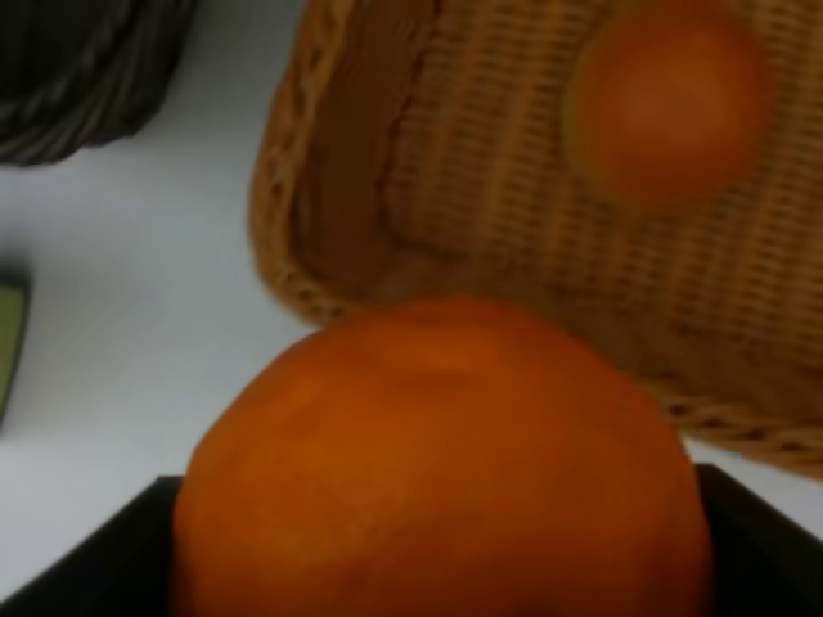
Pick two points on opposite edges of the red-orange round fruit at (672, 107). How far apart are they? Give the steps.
Actual size ≈ 6.2 cm
Edges: (569, 107), (770, 107)
Size in the image = 770 - 569 = 201 px
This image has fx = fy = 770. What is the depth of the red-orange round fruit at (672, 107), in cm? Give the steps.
Depth = focal length · actual size / size in the image = 770 · 6.2 / 201 = 23.8 cm
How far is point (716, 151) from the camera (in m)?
0.24
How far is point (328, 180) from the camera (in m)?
0.25
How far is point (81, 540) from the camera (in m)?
0.10
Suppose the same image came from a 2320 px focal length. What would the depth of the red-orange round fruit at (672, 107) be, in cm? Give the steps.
Depth = focal length · actual size / size in the image = 2320 · 6.2 / 201 = 71.6 cm
